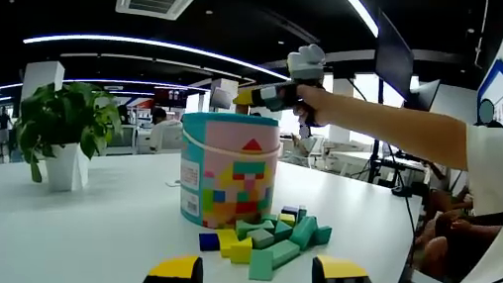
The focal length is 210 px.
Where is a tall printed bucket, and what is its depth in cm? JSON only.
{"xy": [229, 170], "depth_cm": 33.9}
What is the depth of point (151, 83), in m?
5.68
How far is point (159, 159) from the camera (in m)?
0.97
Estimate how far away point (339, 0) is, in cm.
204.2
